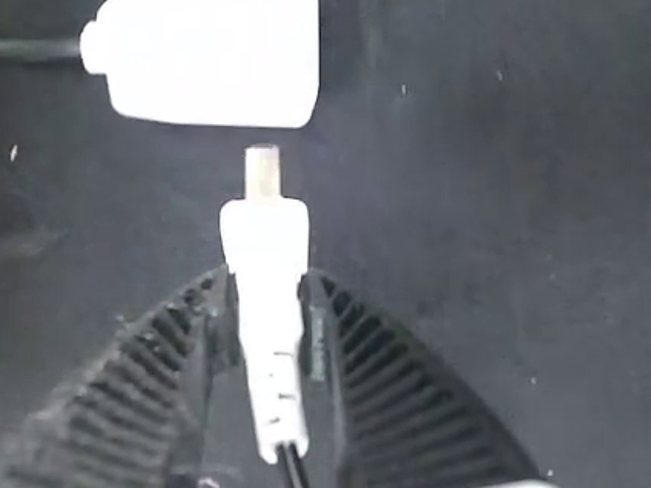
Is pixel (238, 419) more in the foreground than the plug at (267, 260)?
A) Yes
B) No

B)

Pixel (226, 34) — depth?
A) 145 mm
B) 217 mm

A)

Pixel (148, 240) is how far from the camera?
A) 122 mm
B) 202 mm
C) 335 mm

B)

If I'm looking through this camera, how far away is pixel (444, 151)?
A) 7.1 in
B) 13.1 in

A)

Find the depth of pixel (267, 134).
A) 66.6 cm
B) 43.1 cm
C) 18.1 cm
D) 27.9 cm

C)

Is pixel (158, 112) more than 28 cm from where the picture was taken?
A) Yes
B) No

B)

